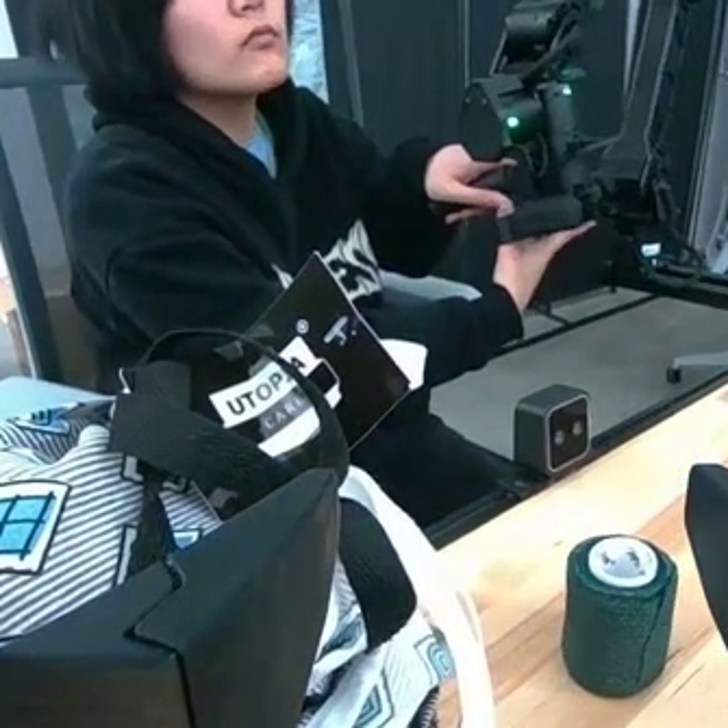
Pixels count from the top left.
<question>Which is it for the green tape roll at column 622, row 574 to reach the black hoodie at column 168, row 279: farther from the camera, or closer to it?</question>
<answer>Farther</answer>
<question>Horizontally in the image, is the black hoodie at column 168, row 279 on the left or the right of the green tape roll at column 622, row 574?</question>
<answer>Left</answer>
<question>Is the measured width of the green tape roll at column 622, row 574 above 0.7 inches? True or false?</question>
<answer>True</answer>
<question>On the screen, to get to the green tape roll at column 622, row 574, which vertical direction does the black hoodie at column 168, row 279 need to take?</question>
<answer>Down</answer>
